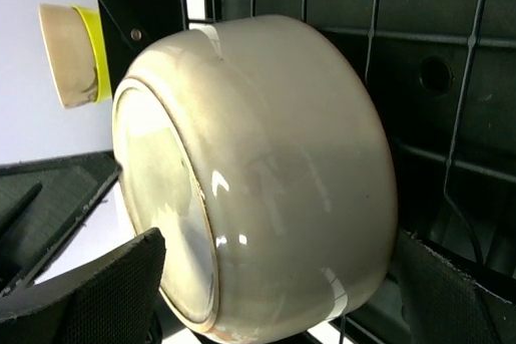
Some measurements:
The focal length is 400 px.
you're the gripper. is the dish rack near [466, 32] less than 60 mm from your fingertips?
nope
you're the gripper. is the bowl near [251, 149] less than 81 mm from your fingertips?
yep
